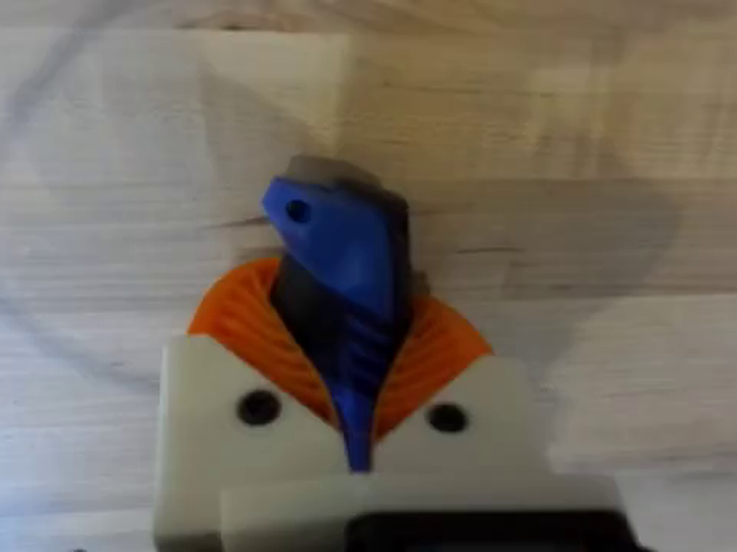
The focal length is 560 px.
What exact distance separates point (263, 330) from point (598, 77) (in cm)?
13.8

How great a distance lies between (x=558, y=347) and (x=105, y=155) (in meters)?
0.180

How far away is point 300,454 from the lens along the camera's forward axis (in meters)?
0.134

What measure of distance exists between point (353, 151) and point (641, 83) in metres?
0.100

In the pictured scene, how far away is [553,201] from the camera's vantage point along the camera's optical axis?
20.3cm

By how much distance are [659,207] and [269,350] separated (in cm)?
15.1

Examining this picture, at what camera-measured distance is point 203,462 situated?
0.437 feet

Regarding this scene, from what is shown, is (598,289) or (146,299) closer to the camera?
(146,299)

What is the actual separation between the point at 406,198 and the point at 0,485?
0.625ft

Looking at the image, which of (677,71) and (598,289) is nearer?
(677,71)

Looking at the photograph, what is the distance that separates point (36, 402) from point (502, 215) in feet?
0.602

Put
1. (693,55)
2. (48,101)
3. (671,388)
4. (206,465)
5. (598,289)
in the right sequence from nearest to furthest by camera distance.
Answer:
1. (206,465)
2. (48,101)
3. (693,55)
4. (598,289)
5. (671,388)

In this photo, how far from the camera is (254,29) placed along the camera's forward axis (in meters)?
0.168

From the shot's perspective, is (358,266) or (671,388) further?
(671,388)

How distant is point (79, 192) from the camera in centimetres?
17.8

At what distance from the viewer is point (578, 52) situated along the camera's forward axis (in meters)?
0.184

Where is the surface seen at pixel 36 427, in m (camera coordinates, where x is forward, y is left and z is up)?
(0.207, 0.124, -0.057)

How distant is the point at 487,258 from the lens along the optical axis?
20.8 centimetres

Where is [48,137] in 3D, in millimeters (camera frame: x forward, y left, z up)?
(170, 99, 43)

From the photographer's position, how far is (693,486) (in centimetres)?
26.6

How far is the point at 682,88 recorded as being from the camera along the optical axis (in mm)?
194

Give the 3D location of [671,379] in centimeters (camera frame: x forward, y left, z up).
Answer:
(24.1, -12.7, -4.4)

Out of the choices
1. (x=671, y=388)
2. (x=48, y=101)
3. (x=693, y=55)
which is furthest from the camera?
(x=671, y=388)
